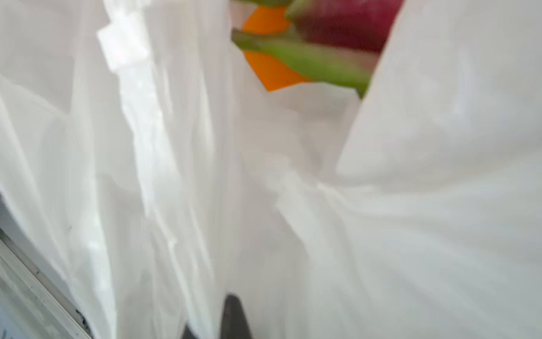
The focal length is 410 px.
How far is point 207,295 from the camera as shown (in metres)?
0.089

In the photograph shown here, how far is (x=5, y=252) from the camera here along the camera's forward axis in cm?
32.6

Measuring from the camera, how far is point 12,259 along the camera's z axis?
1.056ft

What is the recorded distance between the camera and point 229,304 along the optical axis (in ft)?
0.308
